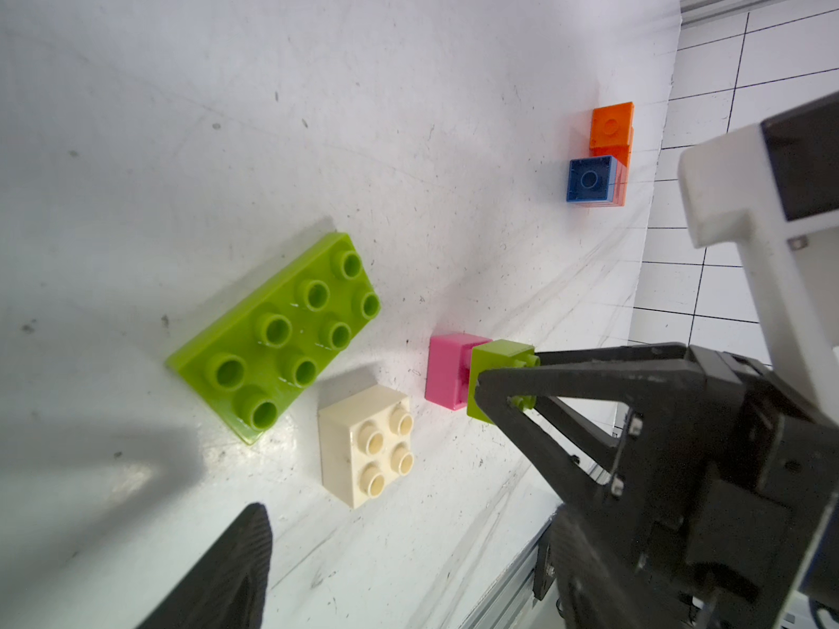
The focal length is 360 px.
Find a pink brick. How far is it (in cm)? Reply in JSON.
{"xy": [448, 365], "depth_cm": 17.9}
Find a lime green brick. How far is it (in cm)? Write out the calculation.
Pixel: (261, 354)
Edges: (208, 403), (359, 256)
Apparent span = √((359 − 208)² + (403 − 256)²) = 211 px
Real span ≈ 6.1 cm
Depth = focal length × real span / apparent span = 360 × 6.1 / 211 = 10.4 cm
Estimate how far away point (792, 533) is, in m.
0.087
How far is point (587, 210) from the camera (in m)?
0.357
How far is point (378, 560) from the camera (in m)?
0.178
